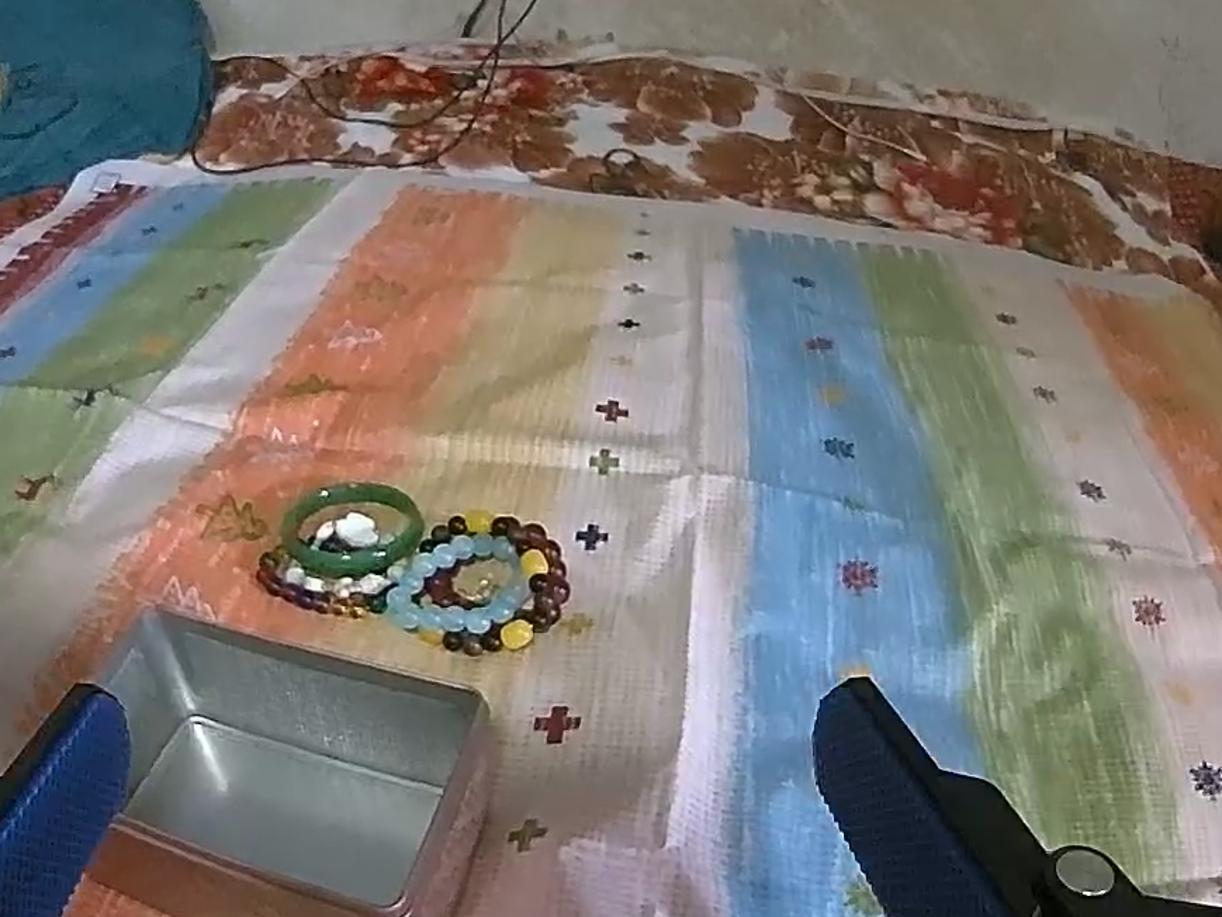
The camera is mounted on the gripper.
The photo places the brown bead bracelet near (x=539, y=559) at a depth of 40.4cm.
